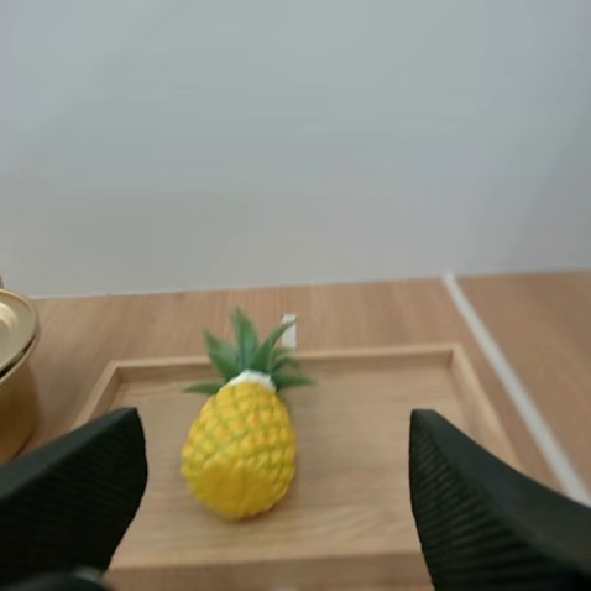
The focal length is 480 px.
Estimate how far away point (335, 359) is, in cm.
34.8
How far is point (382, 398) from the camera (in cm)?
32.7
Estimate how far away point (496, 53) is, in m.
0.399
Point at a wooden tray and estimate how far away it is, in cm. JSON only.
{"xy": [343, 528], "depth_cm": 24.4}
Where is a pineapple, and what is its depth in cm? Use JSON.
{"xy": [238, 454], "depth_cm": 22.2}
